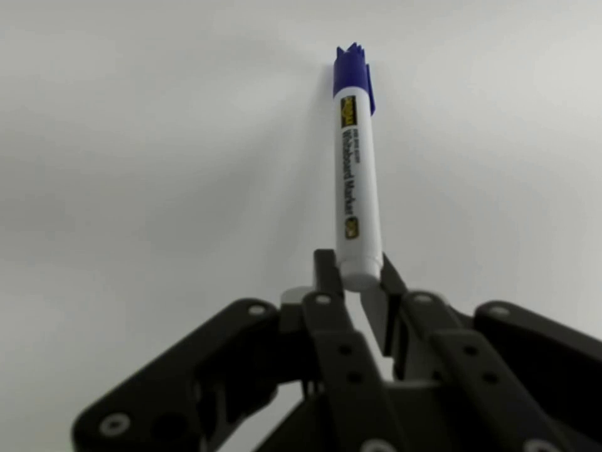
Operator: Given point <35, 360> and point <317, 358>, return the one closer to the camera.
Robot: Point <317, 358>
Operator: Tell me the distance from the viewpoint to point <146, 48>. In cm, please. Write numbers in words.
Robot: Twenty-two centimetres
Operator: Please estimate how far point <122, 112> lies from point <146, 48>. In cm, please. Write numbers in words.
Robot: Three centimetres
Operator: Estimate the camera's range to point <122, 112>. In cm, please. Write numbers in words.
Robot: Twenty-two centimetres
Operator: Where along the depth axis is point <313, 237>, counting from the camera? In cm, please. Write numbers in words.
Robot: Twenty-four centimetres
